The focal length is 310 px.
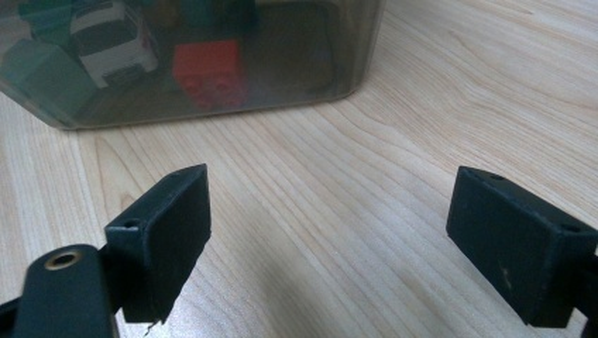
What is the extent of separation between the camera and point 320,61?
150mm

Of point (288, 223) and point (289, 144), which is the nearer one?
point (288, 223)

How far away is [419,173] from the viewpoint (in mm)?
145

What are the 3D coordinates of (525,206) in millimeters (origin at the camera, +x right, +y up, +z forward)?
(52, -9, 69)

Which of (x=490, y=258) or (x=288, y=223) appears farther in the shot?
(x=288, y=223)

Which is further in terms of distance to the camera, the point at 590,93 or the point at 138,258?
the point at 590,93

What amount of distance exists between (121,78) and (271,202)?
0.308ft

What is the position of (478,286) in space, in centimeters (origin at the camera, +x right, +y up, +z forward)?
(6.8, -4.5, 11.5)

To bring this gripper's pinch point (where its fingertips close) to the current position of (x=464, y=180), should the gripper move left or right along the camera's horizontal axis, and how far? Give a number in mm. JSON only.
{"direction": "right", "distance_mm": 39}

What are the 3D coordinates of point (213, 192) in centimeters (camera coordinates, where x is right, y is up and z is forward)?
(-4.0, -1.1, 14.6)

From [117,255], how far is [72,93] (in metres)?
0.13

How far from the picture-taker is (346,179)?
5.75 inches

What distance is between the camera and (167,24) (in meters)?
0.13

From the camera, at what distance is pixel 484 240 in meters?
0.08

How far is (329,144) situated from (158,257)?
0.11 m

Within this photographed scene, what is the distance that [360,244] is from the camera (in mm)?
128

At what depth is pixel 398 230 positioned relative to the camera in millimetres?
130

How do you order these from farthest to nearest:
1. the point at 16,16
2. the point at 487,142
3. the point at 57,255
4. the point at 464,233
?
the point at 487,142, the point at 16,16, the point at 464,233, the point at 57,255

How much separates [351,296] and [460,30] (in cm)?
19.6

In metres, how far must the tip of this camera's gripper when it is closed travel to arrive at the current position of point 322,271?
0.04

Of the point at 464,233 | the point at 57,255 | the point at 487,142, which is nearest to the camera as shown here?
the point at 57,255

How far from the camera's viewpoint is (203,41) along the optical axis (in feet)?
0.44

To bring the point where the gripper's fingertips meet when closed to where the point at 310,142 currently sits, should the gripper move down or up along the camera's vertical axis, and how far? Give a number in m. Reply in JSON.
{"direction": "up", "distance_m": 0.020}

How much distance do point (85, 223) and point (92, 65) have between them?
0.07 meters

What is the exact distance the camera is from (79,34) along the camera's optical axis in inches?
5.01

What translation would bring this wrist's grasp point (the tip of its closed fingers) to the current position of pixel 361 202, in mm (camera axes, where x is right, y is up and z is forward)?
(20, -9, 26)

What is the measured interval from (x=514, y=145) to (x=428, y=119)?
4.3cm
